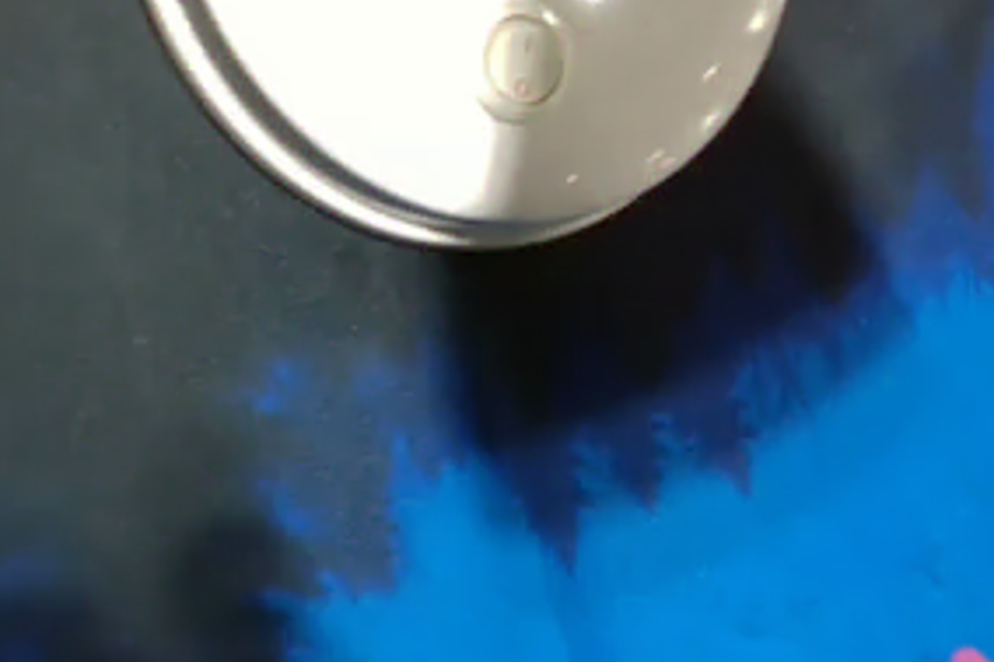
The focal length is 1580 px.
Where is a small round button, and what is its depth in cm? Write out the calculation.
Pixel: (526, 43)
Endpoints: (523, 15), (523, 110)
Size in the image = 110 - 15 = 95 px
Actual size: about 1.8 cm
Depth = focal length * actual size / size in the image = 1580 * 1.8 / 95 = 29.9 cm
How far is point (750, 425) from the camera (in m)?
0.352
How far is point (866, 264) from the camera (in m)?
0.366
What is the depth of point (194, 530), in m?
0.300
